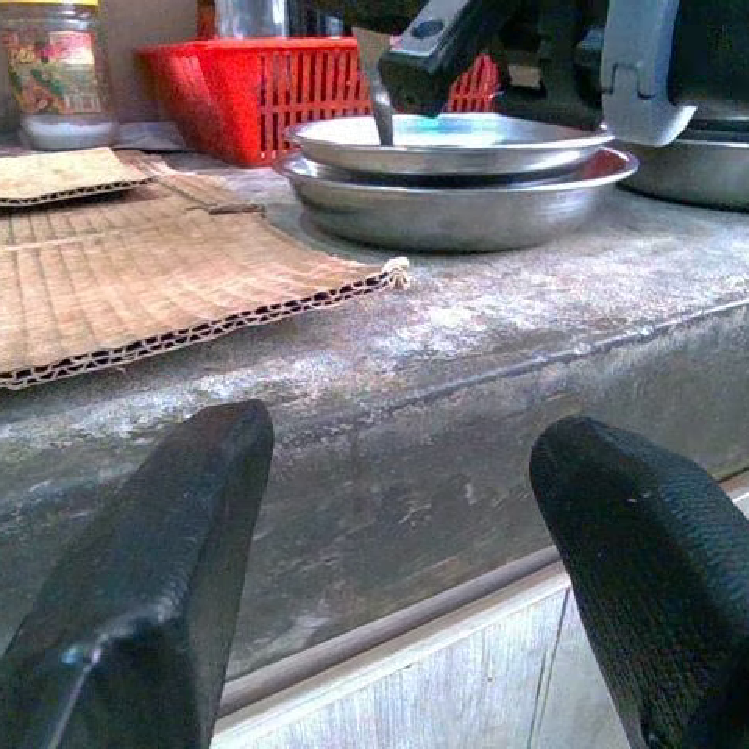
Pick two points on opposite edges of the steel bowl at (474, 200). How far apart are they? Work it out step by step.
True span ≈ 12.3 cm
Opposite edges: (304, 203), (603, 199)
Span in pixels = √((603 - 304)² + (203 - 199)²) = 299 px
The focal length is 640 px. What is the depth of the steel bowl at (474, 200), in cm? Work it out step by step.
Depth = focal length × true span / span in pixels = 640 × 12.3 / 299 = 26.3 cm
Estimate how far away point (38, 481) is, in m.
0.124
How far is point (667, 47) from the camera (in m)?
0.152
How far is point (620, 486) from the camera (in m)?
0.078
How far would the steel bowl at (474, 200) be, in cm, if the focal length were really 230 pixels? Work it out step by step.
Depth = focal length × true span / span in pixels = 230 × 12.3 / 299 = 9.5 cm
